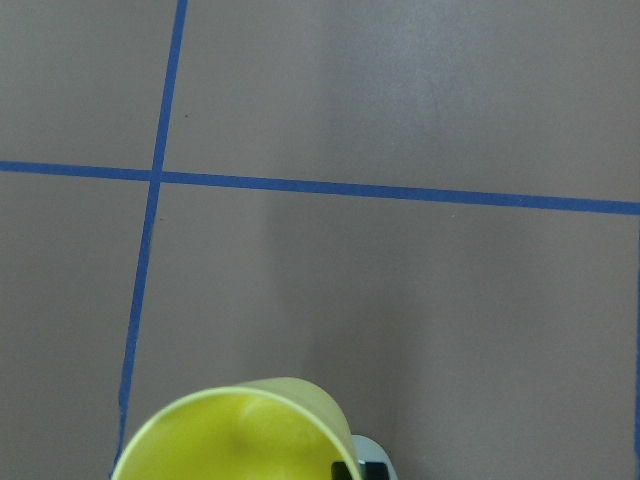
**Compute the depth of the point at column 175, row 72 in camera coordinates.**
The point at column 175, row 72 sits about 35.3 centimetres away.

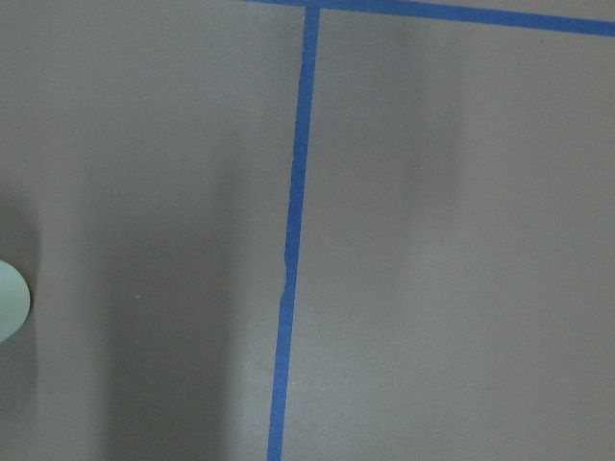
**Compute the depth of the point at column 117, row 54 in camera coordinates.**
The point at column 117, row 54 sits about 30.1 centimetres away.

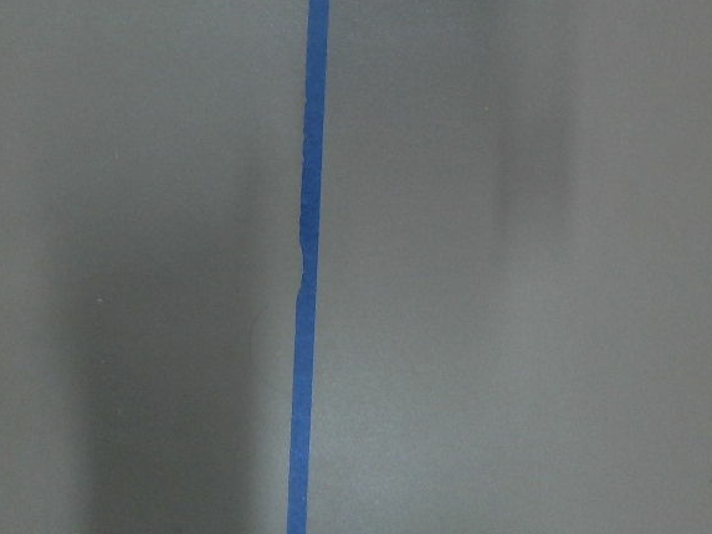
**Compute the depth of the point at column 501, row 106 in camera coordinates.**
The point at column 501, row 106 sits about 28.3 centimetres away.

